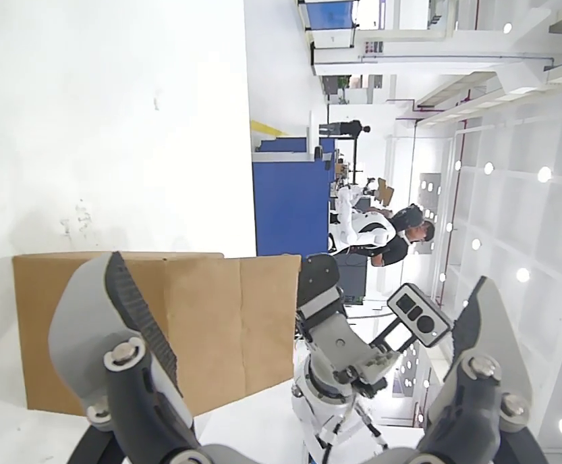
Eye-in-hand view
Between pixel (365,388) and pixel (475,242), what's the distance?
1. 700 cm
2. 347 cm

1

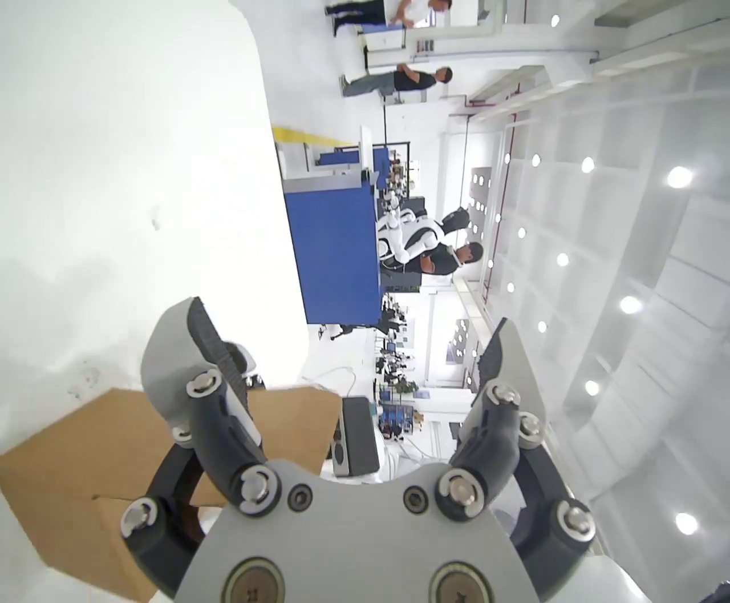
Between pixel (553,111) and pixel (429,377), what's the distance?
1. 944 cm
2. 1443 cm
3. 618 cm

3

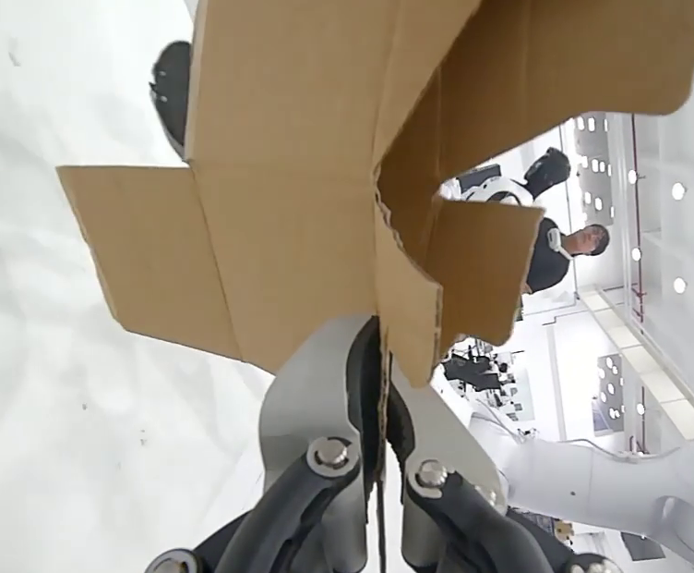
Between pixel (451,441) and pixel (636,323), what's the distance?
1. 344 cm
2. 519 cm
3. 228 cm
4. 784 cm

4

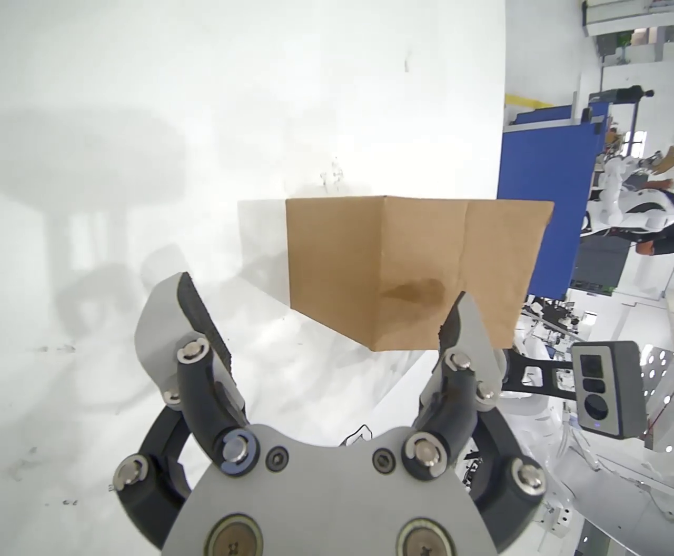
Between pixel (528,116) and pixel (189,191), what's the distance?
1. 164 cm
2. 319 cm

2

